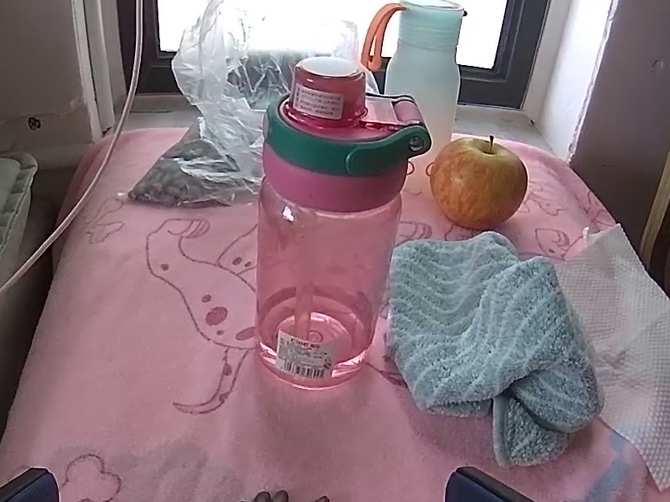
Between the pink bottle at (338, 158) and the apple at (476, 177), how far is it (centimeters)? 24.5 cm.
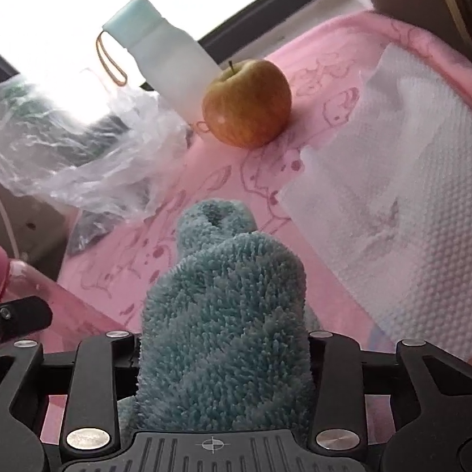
Between the apple at (247, 102) and the white paper towel at (411, 207), how far is it (centimeters)? 17.5 cm.
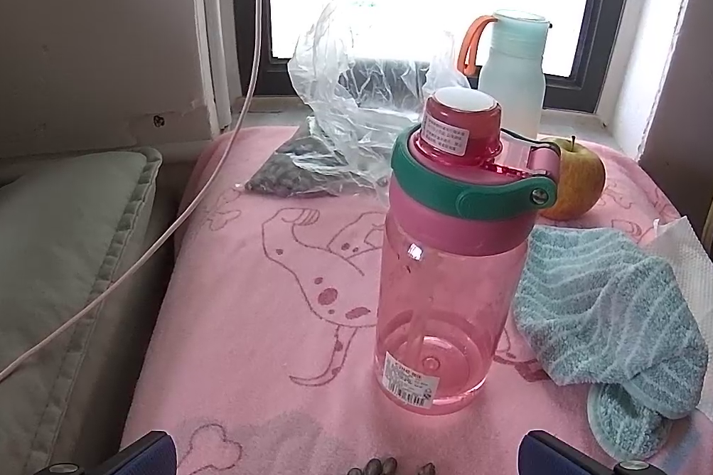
Between the pink bottle at (470, 186) and the plastic bag at (364, 99), how far is it (centimeters)? 26.1 cm.
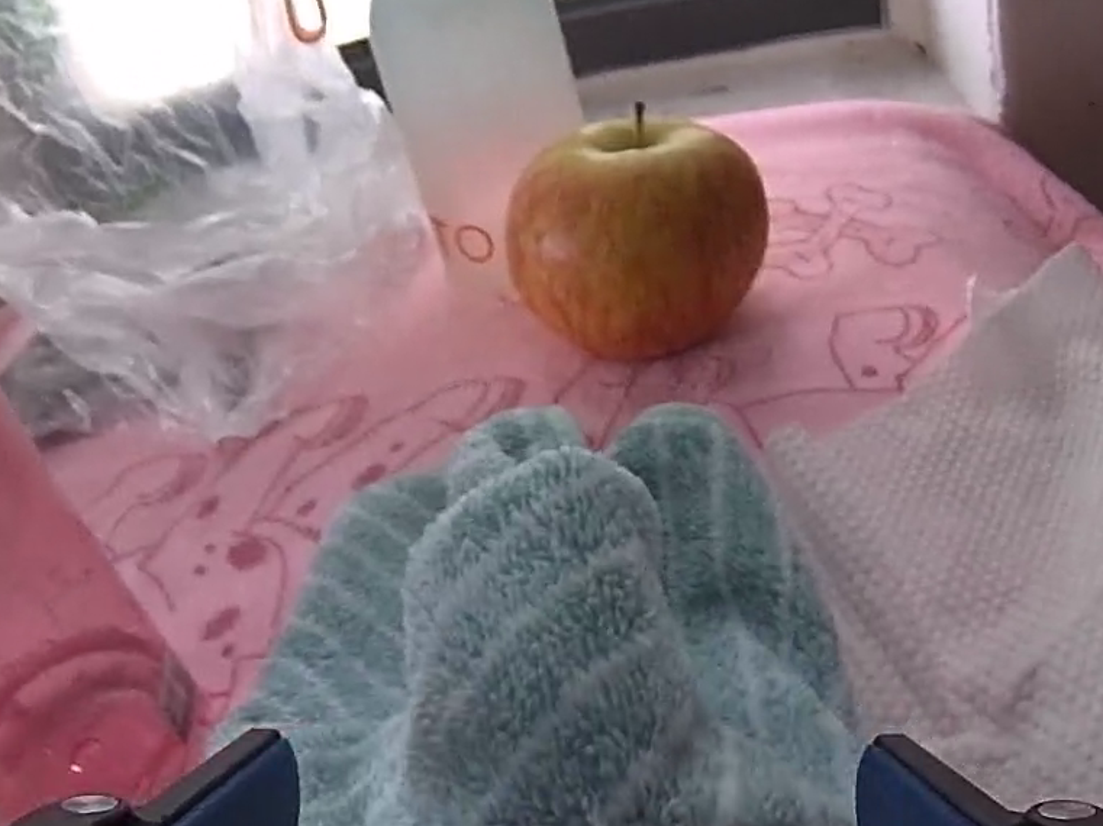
Between the apple at (631, 222) and the pink cloth at (897, 209), how far is it (centimeters)? 12.5 cm.
